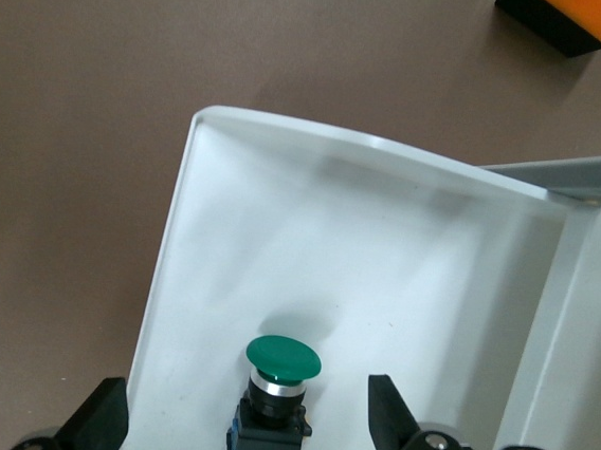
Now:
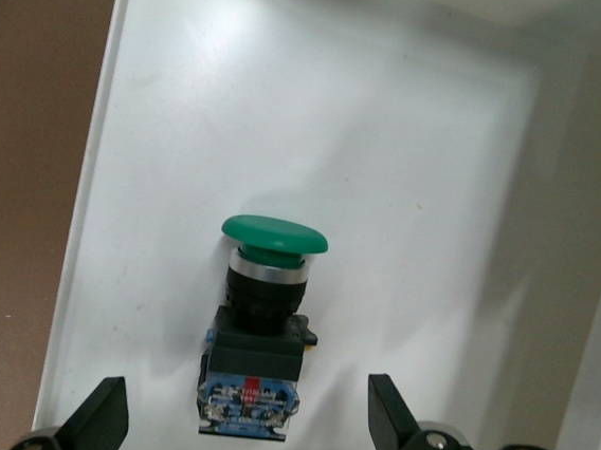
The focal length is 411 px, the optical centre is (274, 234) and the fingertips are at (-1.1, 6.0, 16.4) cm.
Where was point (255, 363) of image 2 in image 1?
[267, 449]
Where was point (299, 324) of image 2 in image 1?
[299, 415]
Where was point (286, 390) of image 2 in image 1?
out of view
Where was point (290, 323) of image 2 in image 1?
[292, 417]
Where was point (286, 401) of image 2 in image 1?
out of view
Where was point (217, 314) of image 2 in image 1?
[239, 405]
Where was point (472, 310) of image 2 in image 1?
[430, 397]
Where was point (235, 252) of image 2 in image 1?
[254, 370]
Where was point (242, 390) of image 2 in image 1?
out of view
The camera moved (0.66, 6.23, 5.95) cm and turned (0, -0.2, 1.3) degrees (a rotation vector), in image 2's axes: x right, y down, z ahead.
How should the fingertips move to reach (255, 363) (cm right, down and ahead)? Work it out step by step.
Match in image 1: (267, 449)
Lens distortion: small
Corrected for the turn = (267, 449) rotated by (0, 0.2, -1.3) degrees = (273, 449)
Disparity in y = 449 - 363 = 86 px
Pixels from centre = 449 - 234 = 215 px
Depth = (focal length * move down - pixels from centre * move ahead) / disparity = (411 * 6.23 - 215 * 5.95) / 86 = (2560.53 - 1279.25) / 86 = 1281.28 / 86 = 14.9 cm
Right of the camera = (x - centre x) * depth / focal length = (255 - 274) * 14.9 / 411 = -0.7 cm
Down from the camera = (y - centre y) * depth / focal length = (363 - 234) * 14.9 / 411 = 4.7 cm
Offset = (right, down, depth) - fingertips = (-0.7, 4.7, 14.9) - (-1.1, 6.0, 16.4) = (0.4, -1.3, -1.5) cm
Would the fingertips close on that exact spot? maybe
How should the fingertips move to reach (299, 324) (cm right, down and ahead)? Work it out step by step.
Match in image 1: (299, 415)
Lens distortion: small
Corrected for the turn = (299, 415) rotated by (0, 0.2, -1.3) degrees = (305, 414)
Disparity in y = 414 - 324 = 90 px
Pixels from centre = 414 - 234 = 180 px
Depth = (focal length * move down - pixels from centre * move ahead) / disparity = (411 * 6.23 - 180 * 5.95) / 90 = (2560.53 - 1071) / 90 = 1489.53 / 90 = 16.6 cm
Right of the camera = (x - centre x) * depth / focal length = (299 - 274) * 16.6 / 411 = 1.0 cm
Down from the camera = (y - centre y) * depth / focal length = (324 - 234) * 16.6 / 411 = 3.6 cm
Offset = (right, down, depth) - fingertips = (1.0, 3.6, 16.6) - (-1.1, 6.0, 16.4) = (2.1, -2.4, 0.2) cm
Would the fingertips close on that exact spot? no
